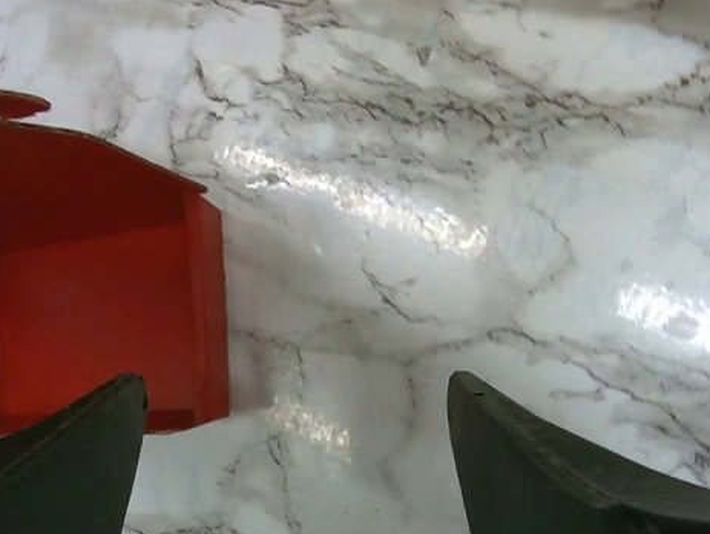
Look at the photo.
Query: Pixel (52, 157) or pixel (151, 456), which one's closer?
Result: Pixel (52, 157)
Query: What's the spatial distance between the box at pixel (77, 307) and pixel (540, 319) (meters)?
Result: 0.186 m
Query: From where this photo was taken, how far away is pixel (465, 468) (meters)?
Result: 0.132 m
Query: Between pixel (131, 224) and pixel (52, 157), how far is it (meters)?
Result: 0.081 m
